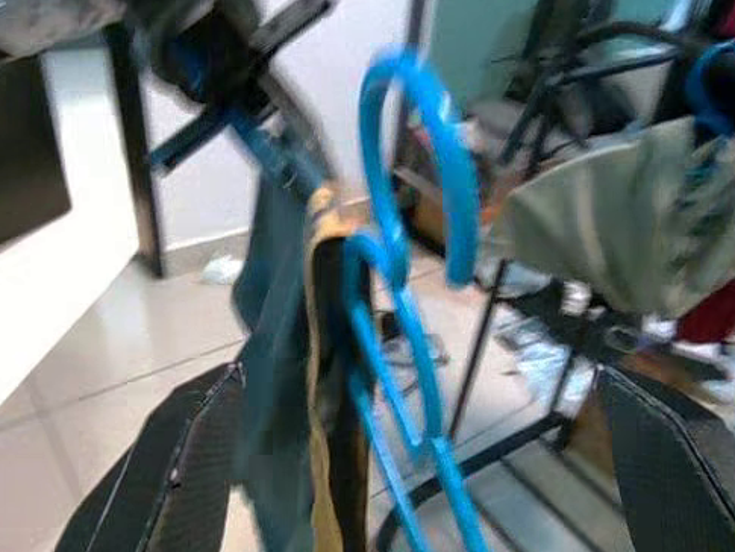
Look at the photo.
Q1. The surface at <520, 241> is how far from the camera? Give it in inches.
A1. Roughly 27.1 inches.

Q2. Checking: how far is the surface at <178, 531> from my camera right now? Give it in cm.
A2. Roughly 7.6 centimeters.

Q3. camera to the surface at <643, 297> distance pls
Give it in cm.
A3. Roughly 64.7 centimeters.

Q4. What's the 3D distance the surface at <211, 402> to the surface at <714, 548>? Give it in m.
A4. Roughly 0.069 meters.

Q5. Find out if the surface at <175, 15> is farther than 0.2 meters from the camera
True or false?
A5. True.

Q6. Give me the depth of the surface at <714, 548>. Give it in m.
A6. Roughly 0.072 meters.

